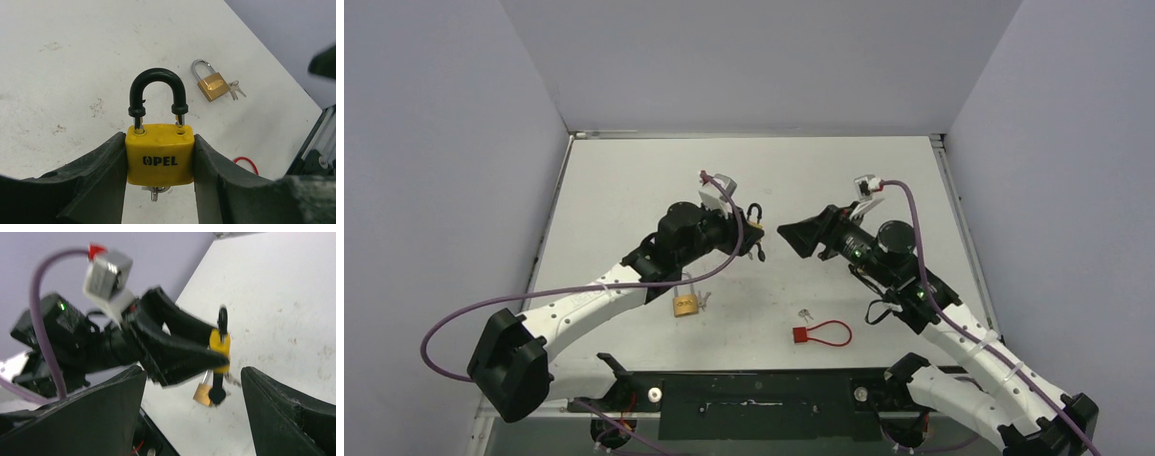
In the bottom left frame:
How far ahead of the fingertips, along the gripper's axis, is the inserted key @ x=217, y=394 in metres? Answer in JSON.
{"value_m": 0.032}
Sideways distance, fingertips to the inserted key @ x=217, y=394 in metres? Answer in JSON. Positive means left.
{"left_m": -0.029}
